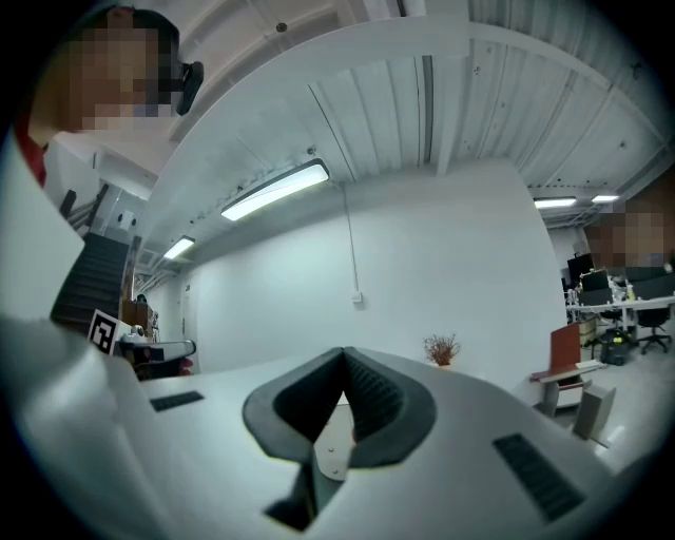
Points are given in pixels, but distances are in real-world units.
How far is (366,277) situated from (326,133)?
1.30 meters

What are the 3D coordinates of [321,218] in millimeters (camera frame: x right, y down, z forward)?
(-235, -533, 1702)

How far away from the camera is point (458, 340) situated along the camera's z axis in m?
1.01

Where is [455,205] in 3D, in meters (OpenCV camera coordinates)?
(1.047, -0.575, 1.237)

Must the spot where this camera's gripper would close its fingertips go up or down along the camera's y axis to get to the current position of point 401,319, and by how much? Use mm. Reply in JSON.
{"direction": "down", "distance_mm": 370}

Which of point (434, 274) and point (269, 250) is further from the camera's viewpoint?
point (269, 250)

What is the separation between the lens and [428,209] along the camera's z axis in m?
1.32

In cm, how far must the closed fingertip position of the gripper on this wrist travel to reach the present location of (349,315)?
130.6

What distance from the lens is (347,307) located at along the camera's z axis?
1379mm

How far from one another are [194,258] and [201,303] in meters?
1.16

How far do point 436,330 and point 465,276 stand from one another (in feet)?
1.63

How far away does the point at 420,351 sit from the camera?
3.589 feet

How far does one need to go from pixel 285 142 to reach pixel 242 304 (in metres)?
1.90

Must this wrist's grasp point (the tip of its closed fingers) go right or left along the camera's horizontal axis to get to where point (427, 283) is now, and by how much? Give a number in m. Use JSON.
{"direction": "right", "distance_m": 0.700}

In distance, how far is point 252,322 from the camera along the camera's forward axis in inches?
67.24

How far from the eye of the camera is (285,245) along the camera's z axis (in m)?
1.79

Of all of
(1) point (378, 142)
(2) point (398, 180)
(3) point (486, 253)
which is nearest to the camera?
(3) point (486, 253)

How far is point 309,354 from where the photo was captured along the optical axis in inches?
54.71

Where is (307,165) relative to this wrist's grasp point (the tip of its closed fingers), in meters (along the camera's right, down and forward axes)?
(-0.250, -0.803, 0.929)

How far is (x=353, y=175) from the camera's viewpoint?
158.9 centimetres

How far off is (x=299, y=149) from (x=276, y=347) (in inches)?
77.80

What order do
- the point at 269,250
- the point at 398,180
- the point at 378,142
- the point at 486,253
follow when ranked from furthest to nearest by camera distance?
1. the point at 269,250
2. the point at 398,180
3. the point at 378,142
4. the point at 486,253

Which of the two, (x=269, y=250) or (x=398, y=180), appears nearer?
(x=398, y=180)

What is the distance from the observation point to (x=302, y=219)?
5.887 feet

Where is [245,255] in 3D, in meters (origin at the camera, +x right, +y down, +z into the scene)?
(-1.359, -0.156, 2.011)

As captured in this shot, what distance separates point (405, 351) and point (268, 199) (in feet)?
5.77
